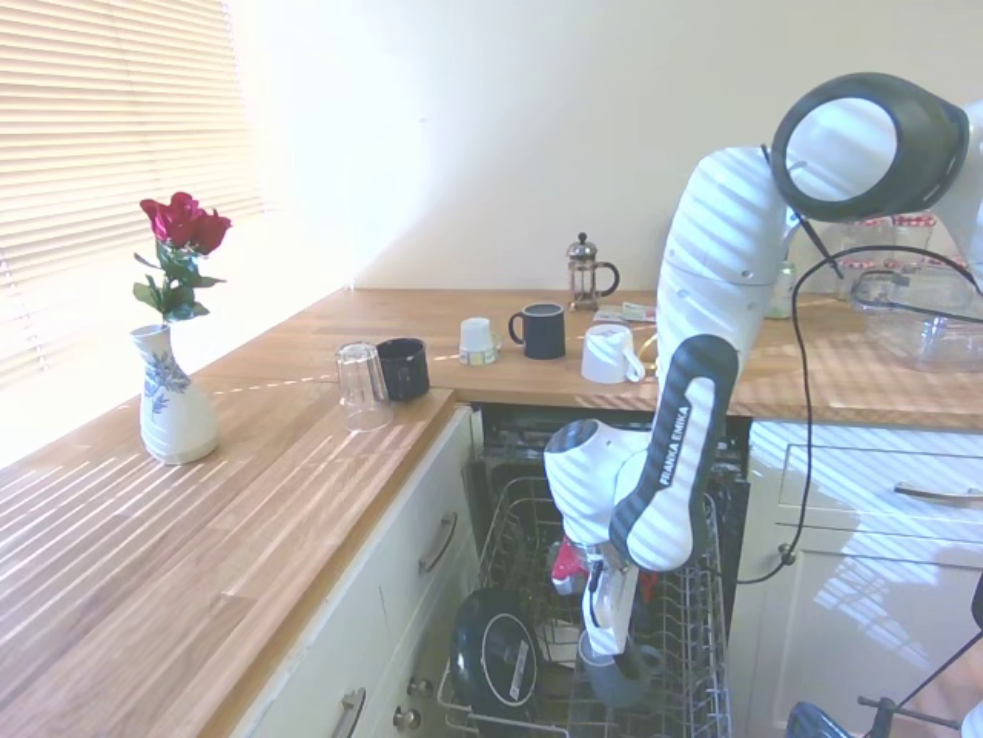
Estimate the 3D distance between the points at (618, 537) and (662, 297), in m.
0.245
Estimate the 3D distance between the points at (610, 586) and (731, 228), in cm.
42.8
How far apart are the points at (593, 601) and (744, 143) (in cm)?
50.5
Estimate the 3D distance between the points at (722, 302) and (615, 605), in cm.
38.9
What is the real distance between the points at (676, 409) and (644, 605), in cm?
40.9
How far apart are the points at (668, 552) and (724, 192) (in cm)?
34.2
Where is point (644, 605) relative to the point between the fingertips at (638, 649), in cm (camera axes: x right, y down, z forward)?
1.3, -5.3, 2.0
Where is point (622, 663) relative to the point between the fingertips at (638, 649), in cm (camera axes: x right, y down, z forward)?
-3.2, -0.7, -5.3
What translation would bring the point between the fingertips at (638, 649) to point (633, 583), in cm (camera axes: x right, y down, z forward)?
-1.4, -10.2, -3.4
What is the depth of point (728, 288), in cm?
55.6
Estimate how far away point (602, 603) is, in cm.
70.3
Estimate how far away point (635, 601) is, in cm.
85.2
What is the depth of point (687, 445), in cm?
57.6
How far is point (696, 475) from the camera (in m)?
0.581
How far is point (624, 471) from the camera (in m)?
0.680
